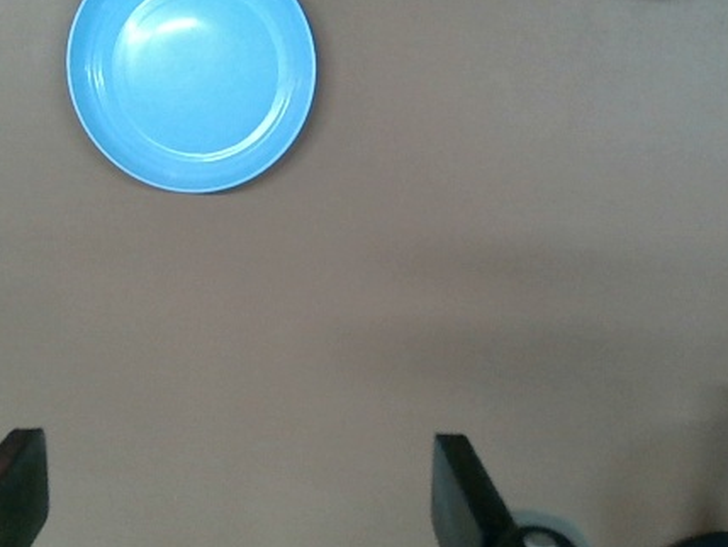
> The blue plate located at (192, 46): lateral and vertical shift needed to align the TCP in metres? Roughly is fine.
left: 0.06, up: 0.15
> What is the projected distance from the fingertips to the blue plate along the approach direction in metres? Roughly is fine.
0.39
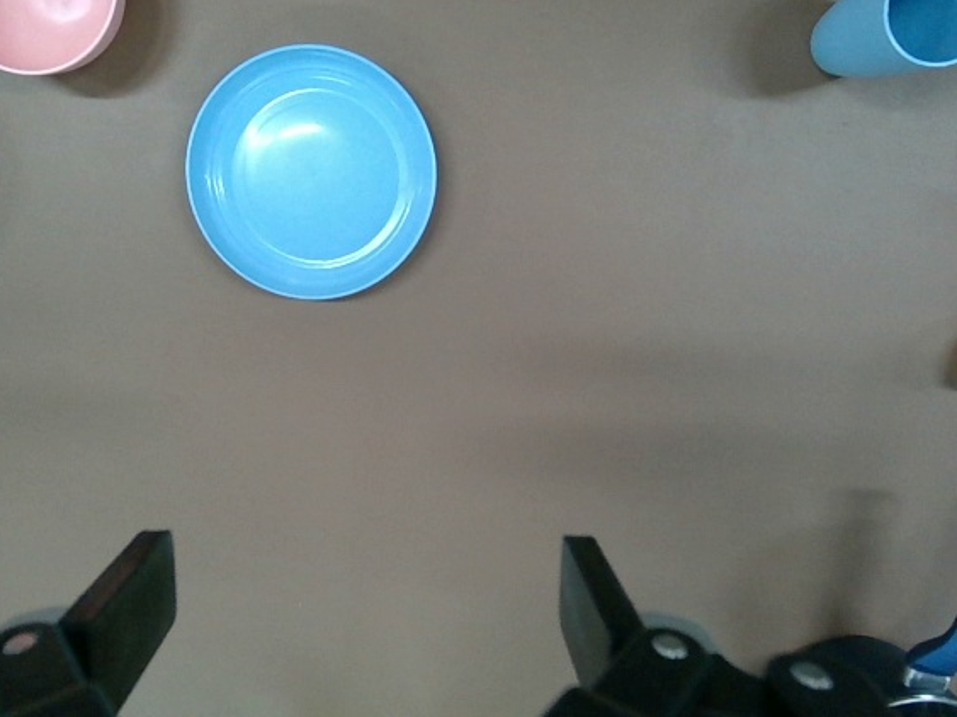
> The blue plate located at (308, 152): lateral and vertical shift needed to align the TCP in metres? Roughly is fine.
left: 0.07, up: 0.15
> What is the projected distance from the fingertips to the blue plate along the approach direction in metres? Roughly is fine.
0.39
